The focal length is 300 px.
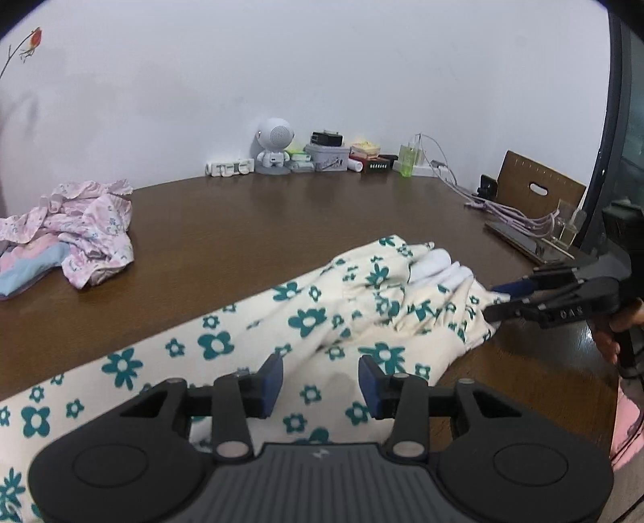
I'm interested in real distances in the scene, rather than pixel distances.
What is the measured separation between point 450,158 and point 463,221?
2.547 ft

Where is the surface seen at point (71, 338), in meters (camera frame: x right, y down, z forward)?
(-0.214, 0.041, 0.187)

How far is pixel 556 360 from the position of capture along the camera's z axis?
0.758 ft

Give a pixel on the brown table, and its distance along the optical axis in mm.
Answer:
(282,225), 402 mm

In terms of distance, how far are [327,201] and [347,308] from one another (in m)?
0.34

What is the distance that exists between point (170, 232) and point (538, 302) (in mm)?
428

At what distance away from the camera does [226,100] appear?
21.26 inches

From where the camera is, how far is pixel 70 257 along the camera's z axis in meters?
0.26

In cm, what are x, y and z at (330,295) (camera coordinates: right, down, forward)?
(0.7, 0.4, 24.0)

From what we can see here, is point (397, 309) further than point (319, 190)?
No

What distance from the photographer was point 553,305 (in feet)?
0.64

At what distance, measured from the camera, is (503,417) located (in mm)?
63

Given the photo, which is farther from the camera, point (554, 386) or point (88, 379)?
point (554, 386)

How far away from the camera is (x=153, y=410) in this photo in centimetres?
7.7

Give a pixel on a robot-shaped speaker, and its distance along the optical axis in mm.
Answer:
(274, 147), 620 mm

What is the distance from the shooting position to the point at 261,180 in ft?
1.96

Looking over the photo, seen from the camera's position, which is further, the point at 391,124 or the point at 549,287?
the point at 391,124

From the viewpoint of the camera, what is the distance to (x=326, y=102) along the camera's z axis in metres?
0.69

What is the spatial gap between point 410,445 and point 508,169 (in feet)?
4.52
